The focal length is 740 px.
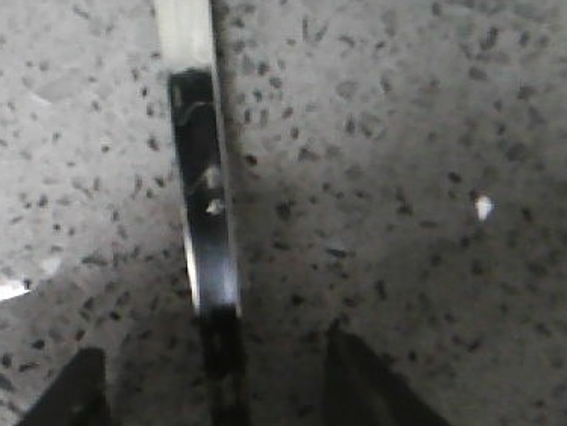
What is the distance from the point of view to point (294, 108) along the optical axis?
0.122m

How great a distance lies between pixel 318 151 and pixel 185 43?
1.10 inches

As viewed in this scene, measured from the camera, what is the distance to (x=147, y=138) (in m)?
0.121

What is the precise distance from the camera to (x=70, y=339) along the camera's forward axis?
0.408ft

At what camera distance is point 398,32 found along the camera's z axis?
0.122 m

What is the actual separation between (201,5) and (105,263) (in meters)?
0.045

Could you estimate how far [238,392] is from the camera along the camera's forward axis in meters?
0.123

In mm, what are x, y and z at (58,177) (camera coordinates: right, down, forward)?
(-37, -6, 121)

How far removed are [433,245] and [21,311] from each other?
0.229ft

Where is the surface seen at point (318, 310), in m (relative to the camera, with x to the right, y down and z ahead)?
(0.006, 0.016, 0.127)

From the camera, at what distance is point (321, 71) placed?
4.78 inches

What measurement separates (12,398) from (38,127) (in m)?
0.047

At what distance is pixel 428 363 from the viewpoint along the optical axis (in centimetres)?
13.0

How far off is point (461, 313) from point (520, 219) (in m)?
0.018

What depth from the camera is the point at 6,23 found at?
0.116 m

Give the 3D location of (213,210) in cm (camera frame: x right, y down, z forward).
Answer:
(-1.1, 0.0, 11.9)

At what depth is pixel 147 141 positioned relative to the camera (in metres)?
0.121

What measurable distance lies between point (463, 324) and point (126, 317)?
5.6 cm
